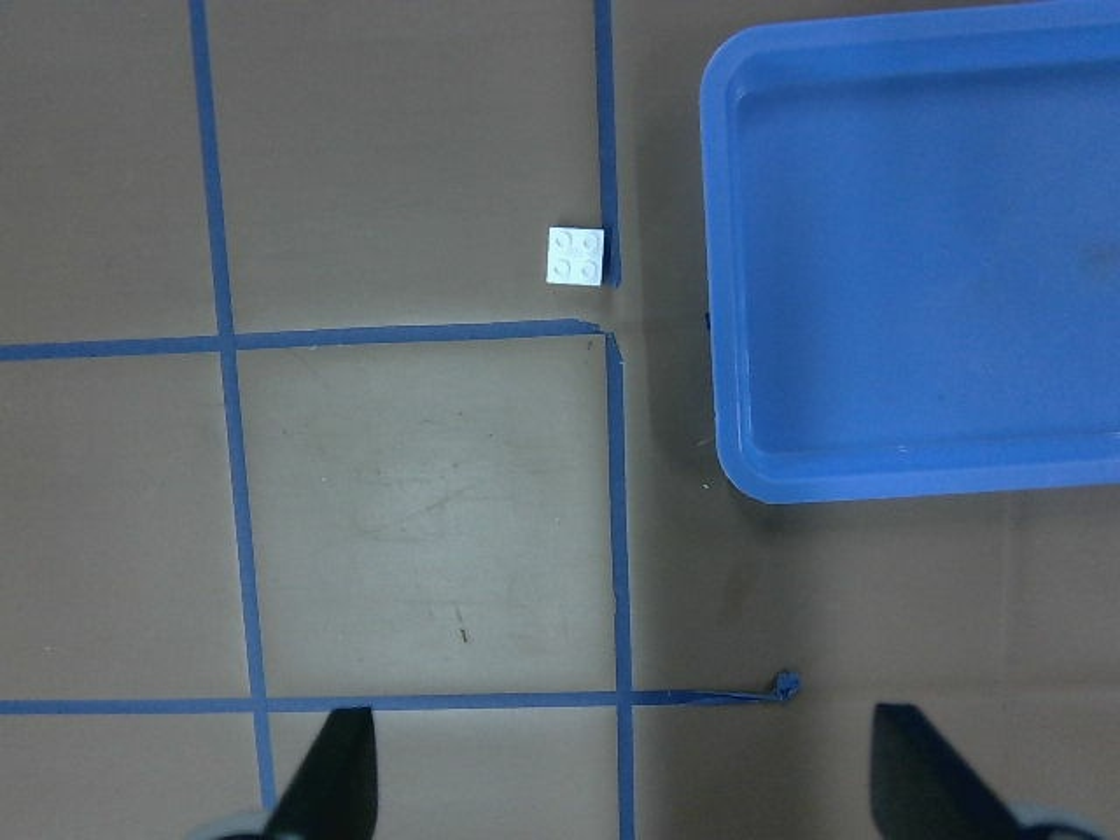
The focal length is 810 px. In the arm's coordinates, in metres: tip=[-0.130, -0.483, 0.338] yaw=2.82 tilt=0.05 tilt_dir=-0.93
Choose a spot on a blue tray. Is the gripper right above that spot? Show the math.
Blue tray: at (912, 170)
Spot straight below the gripper: (610, 466)
Error right in the picture ≈ 0.179 m
Error up in the picture ≈ 0.175 m
Picture right, in the arm's axes = (cos(yaw), sin(yaw)) = (cos(2.82), sin(2.82)) = (-0.949, 0.316)
Picture up, in the arm's axes = (-sin(yaw), cos(yaw)) = (-0.316, -0.949)
Move = error right · picture right + error up · picture up = 0.179 · (-0.949, 0.316) + 0.175 · (-0.316, -0.949) = (-0.225, -0.110) m
Target = tip + move = (-0.130, -0.483) + (-0.225, -0.110) = (-0.355, -0.593) m
Distance to move = √((-0.225)² + (-0.110)²) = 0.250 m
Lined up (within 0.02 m)? 0.250 ≥ 0.02, so no
